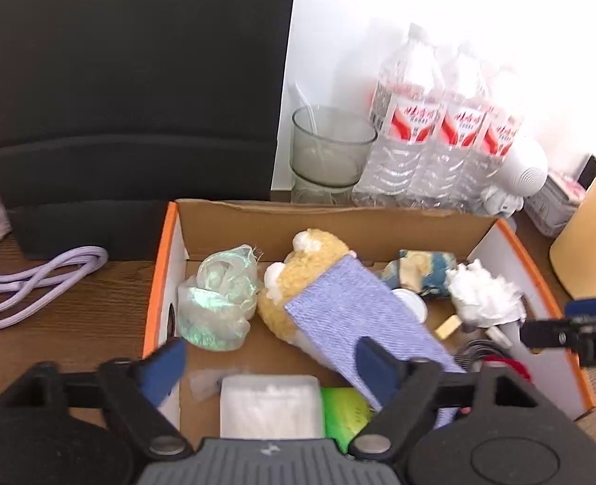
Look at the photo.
Which is at less depth: pixel (x=343, y=411) or pixel (x=172, y=177)?
Answer:
pixel (x=343, y=411)
What is the distance between the camera and pixel (x=353, y=161) (cm)?
Answer:
32.4 centimeters
Estimate the distance between the camera and the purple cloth at pixel (x=348, y=308). Report lengths in cm.
Answer:
22.8 centimeters
Relative to pixel (x=64, y=127), how far back does pixel (x=420, y=295) sit (cm)?
Answer:
10.0 centimeters
What distance separates pixel (x=469, y=384) from the camera (cm)?
Answer:
8.3 centimeters
I'd like the distance from the camera to pixel (x=188, y=375). Report lengths in cm.
Answer:
23.3 centimeters
How long would a straight line from the purple cloth at pixel (x=348, y=308) to pixel (x=172, y=177) be (cm)?
Answer:
16.6 centimeters
